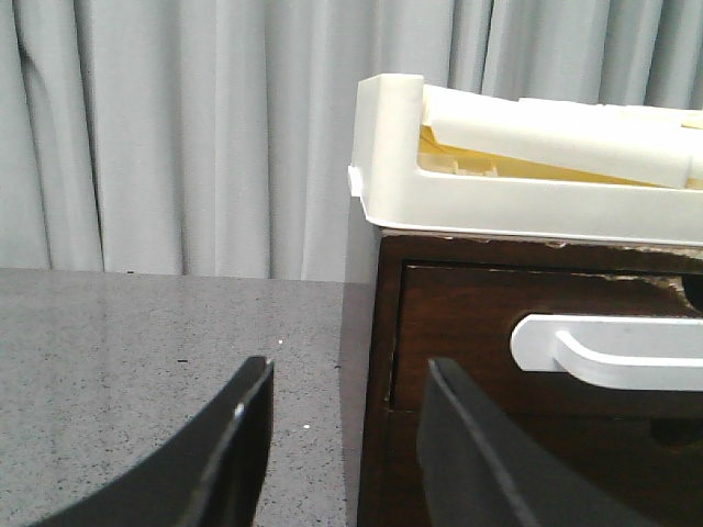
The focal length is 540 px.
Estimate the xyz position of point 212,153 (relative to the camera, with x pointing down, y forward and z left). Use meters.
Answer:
(-0.126, 0.770, 0.198)

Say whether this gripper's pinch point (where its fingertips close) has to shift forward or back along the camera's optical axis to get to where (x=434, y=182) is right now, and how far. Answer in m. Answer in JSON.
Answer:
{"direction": "forward", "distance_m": 0.144}

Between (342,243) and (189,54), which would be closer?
(189,54)

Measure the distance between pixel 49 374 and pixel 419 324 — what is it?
0.417 metres

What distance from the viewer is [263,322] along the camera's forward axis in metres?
0.664

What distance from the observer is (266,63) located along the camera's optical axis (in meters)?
0.756

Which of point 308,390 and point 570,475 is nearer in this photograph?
point 570,475

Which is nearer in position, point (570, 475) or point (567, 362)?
point (570, 475)

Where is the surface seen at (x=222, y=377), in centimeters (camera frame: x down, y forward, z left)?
(13.4, 53.5, 12.8)

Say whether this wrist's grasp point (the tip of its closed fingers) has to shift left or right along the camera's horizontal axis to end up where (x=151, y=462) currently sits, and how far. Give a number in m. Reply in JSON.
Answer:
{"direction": "left", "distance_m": 0.027}

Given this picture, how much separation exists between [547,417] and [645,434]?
0.181 feet

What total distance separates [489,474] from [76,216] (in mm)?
807

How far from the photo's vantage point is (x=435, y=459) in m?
0.104

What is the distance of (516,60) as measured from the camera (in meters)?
0.797

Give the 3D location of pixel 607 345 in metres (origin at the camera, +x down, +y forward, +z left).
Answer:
(0.051, 0.270, -0.126)

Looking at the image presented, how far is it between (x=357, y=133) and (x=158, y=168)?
450 millimetres

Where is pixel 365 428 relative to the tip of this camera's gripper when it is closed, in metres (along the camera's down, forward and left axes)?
(0.066, 0.172, -0.007)

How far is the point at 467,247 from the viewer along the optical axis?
260 mm

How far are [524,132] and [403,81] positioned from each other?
63 mm

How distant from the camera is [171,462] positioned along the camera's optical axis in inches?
2.89

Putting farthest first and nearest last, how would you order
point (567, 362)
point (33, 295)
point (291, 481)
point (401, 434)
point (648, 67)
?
point (648, 67) → point (33, 295) → point (291, 481) → point (401, 434) → point (567, 362)

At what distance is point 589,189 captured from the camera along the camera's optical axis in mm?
264

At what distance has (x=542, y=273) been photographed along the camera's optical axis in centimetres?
26.5

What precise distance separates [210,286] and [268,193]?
15.7cm

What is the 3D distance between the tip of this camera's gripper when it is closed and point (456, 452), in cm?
3.2

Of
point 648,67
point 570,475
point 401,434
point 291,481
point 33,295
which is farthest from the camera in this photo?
point 648,67

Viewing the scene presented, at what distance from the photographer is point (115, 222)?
0.775 m
